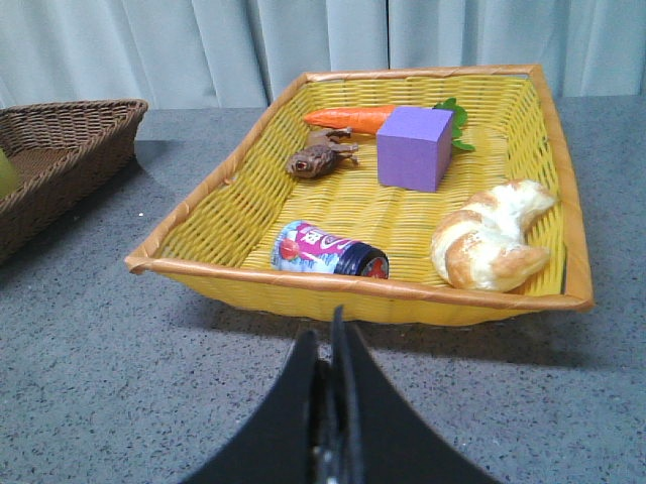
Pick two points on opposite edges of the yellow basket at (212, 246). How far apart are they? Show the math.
True span: about 29.8 cm
Edges: (177, 206), (576, 191)
Span in pixels = sqrt((576 - 177)^2 + (206 - 191)^2) = 399 px
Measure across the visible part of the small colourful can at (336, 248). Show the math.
True span: about 8.1 cm
Edges: (274, 244), (383, 252)
Span in pixels = sqrt((383 - 274)^2 + (252 - 244)^2) = 109 px
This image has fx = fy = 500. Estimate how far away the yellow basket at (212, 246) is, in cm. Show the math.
Depth = focal length * true span / span in pixels = 500 * 29.8 / 399 = 37.3 cm
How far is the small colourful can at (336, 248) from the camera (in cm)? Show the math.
Depth = focal length * true span / span in pixels = 500 * 8.1 / 109 = 37.2 cm
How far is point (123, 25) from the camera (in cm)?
77.6
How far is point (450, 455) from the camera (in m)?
0.067
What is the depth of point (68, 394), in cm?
33.2
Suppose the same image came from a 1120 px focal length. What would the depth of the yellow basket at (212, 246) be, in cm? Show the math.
Depth = focal length * true span / span in pixels = 1120 * 29.8 / 399 = 83.6 cm
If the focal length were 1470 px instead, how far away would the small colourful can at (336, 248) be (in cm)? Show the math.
Depth = focal length * true span / span in pixels = 1470 * 8.1 / 109 = 109.2 cm
